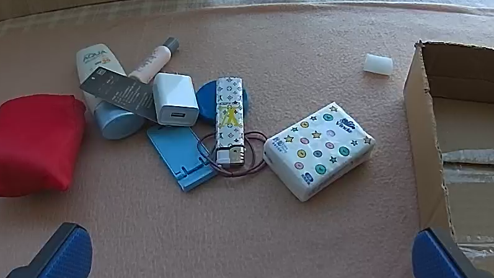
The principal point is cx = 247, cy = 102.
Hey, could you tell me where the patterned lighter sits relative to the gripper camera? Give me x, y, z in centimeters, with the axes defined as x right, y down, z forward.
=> (-1.8, 1.1, 32.3)
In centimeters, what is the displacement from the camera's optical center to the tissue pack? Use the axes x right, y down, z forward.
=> (5.5, 2.5, 29.2)
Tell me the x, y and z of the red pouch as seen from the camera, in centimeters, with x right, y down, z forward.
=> (-19.0, 2.7, 28.1)
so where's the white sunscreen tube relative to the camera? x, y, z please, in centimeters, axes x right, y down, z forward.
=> (-16.7, -6.3, 38.6)
